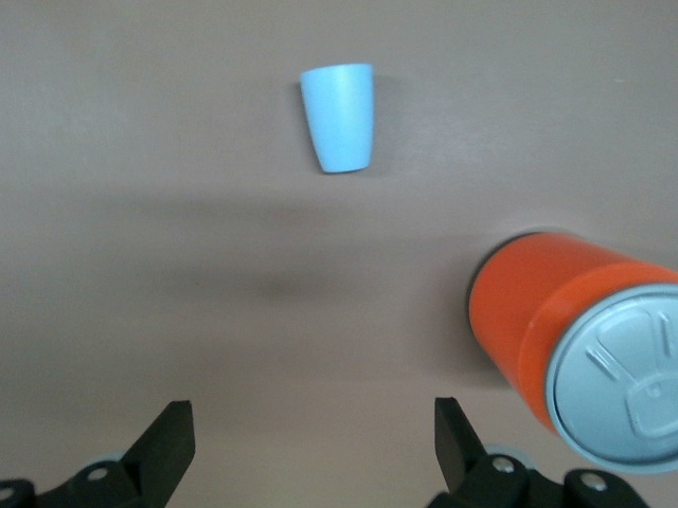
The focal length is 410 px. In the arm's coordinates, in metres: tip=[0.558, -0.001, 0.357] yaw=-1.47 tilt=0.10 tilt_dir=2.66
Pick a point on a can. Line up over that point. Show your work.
Can: at (573, 316)
Where the gripper would land: (345, 246)
Gap right in the picture ≈ 0.189 m
Gap up in the picture ≈ -0.025 m
Picture right, in the arm's axes = (cos(yaw), sin(yaw)) = (cos(-1.47), sin(-1.47)) = (0.101, -0.995)
Picture up, in the arm's axes = (-sin(yaw), cos(yaw)) = (0.995, 0.101)
Move = gap right · picture right + gap up · picture up = 0.189 · (0.101, -0.995) + (-0.025) · (0.995, 0.101) = (-0.006, -0.191) m
Goal = tip + move = (0.558, -0.001) + (-0.006, -0.191) = (0.552, -0.192) m
Length of the move = √((-0.006)² + (-0.191)²) = 0.191 m
Lined up before the move (within 0.02 m)? 0.191 ≥ 0.02, so no
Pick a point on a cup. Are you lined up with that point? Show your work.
Cup: at (337, 92)
Where the gripper would land: (345, 246)
Gap right in the picture ≈ -0.004 m
Gap up in the picture ≈ 0.171 m
Picture right, in the arm's axes = (cos(yaw), sin(yaw)) = (cos(-1.47), sin(-1.47)) = (0.101, -0.995)
Picture up, in the arm's axes = (-sin(yaw), cos(yaw)) = (0.995, 0.101)
Move = gap right · picture right + gap up · picture up = -0.004 · (0.101, -0.995) + 0.171 · (0.995, 0.101) = (0.170, 0.021) m
Goal = tip + move = (0.558, -0.001) + (0.170, 0.021) = (0.728, 0.020) m
Length of the move = √(0.170² + 0.021²) = 0.171 m
Lined up (within 0.02 m)? 0.171 ≥ 0.02, so no
